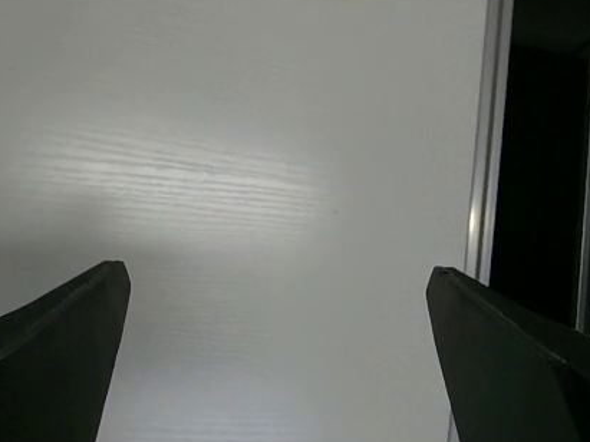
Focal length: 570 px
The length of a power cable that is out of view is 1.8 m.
Which object has the greater depth, the surface at 241,441 or the metal rail near 491,128? Answer in a sentence. Answer: That's the metal rail near 491,128.
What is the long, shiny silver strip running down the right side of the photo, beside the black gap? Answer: It is a metal rail or edge trim.
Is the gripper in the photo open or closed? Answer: The gripper is open.
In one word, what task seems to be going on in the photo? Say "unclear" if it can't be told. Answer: Unclear
Where along the depth axis is the surface at 467,355, counting from the camera? Answer in a sentence. Answer: That's 118 mm.
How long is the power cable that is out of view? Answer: The power cable is 1.8 m long.
